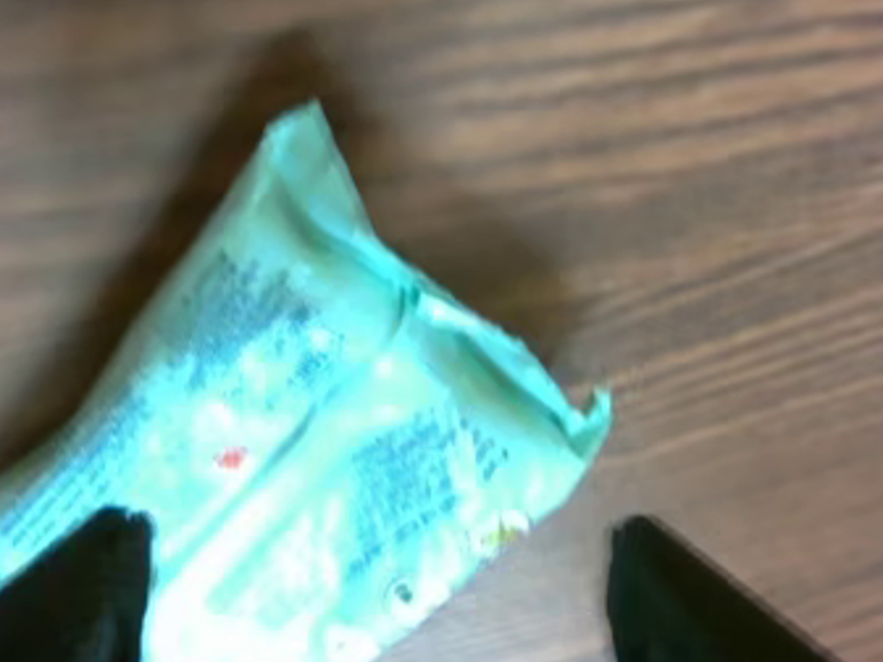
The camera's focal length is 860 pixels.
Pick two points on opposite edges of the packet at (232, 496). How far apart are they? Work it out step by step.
Real span ≈ 6.9 cm
Endpoints: (97, 383), (400, 636)
Span in pixels = √((400 − 97)² + (636 − 383)²) = 395 px
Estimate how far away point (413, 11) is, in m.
0.134
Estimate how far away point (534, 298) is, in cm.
15.8
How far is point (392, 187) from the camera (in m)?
0.145
